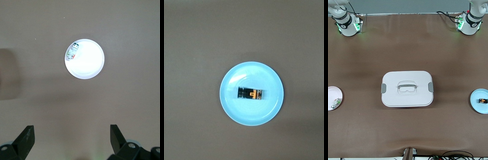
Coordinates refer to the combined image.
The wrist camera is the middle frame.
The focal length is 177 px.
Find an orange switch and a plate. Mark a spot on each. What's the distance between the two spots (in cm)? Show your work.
Orange switch: pixel (251, 93), depth ~ 49.0 cm
Plate: pixel (234, 111), depth ~ 53.1 cm
Offset in the image plane ~ 7.3 cm
Depth offset = 53.1 - 49.0 = 4.1 cm
Straight-line distance = sqrt(offset in the image plane**2 + depth offset**2) = sqrt(7.3**2 + 4.1**2) = 8.4 cm
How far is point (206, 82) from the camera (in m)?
0.527
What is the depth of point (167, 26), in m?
0.509
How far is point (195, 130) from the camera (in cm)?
54.6
